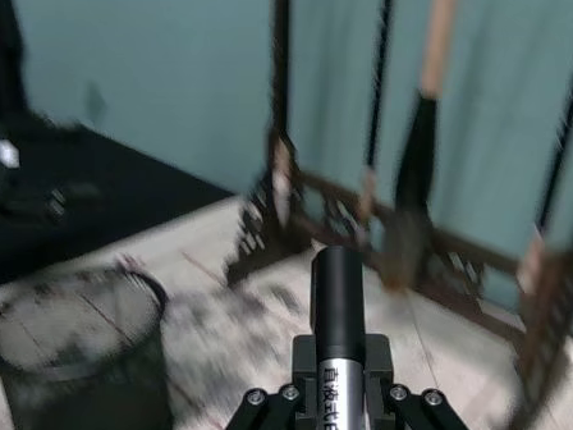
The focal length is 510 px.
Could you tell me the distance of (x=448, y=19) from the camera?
0.859 feet

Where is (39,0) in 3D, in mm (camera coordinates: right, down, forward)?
(-397, -345, 812)

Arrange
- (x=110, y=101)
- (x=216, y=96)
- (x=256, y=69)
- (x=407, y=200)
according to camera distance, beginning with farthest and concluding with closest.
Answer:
(x=110, y=101), (x=216, y=96), (x=256, y=69), (x=407, y=200)

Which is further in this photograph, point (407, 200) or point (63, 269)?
point (63, 269)

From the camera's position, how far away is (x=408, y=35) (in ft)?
1.35

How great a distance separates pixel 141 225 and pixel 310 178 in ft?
0.73

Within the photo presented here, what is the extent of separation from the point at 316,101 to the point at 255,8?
0.12 m

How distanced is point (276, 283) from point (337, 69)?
0.21 metres

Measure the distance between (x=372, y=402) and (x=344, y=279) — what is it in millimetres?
41

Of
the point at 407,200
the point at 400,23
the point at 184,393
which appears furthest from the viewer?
the point at 400,23

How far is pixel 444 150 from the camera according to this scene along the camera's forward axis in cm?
42.7

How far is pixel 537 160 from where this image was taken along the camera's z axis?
37.6cm

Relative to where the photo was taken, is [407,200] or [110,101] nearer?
[407,200]

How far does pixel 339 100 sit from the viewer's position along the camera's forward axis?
48.6 centimetres

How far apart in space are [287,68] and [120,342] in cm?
21.7

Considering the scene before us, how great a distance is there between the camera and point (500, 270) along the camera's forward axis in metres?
0.30

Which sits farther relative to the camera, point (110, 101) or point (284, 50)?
point (110, 101)

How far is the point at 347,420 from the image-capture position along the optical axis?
0.487ft

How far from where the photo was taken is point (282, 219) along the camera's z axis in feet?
1.40

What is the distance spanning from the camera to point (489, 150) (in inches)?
15.73

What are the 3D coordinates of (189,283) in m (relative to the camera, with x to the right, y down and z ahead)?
(-0.084, 0.060, 0.450)

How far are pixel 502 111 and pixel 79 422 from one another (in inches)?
13.71

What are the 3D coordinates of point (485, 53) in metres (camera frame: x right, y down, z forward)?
(0.155, -0.126, 0.377)
